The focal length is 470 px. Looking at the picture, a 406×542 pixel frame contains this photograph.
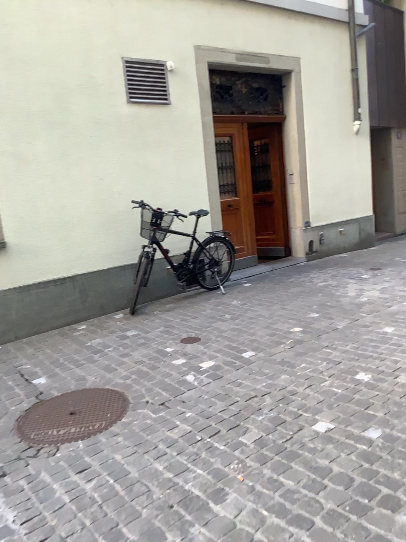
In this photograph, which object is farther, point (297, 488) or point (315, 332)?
point (315, 332)

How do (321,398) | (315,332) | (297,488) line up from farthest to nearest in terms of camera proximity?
1. (315,332)
2. (321,398)
3. (297,488)

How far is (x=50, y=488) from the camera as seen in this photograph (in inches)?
89.7

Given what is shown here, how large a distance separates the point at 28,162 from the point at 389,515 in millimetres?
4290

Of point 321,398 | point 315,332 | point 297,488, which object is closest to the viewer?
point 297,488

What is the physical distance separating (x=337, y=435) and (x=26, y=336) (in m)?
3.39

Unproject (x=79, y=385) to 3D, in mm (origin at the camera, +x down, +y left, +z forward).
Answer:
(842, 914, 3469)

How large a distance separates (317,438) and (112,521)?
3.48 ft

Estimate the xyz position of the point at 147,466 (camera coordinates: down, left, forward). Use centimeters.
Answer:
(97, 28, 234)

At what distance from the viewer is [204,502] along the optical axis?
202cm

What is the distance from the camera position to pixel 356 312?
14.7 feet

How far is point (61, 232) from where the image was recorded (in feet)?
16.3

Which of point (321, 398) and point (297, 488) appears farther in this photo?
point (321, 398)

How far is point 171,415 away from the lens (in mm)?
2852

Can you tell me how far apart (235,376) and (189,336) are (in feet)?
3.31

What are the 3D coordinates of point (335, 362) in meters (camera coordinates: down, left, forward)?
(0.65, -0.93, 3.34)

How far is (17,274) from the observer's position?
4.68m

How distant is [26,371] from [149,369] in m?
1.03

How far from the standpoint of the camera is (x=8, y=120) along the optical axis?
4556mm

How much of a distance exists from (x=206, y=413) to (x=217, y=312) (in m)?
2.14

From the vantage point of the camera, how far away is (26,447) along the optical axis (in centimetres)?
271

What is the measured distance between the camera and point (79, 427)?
2.87m
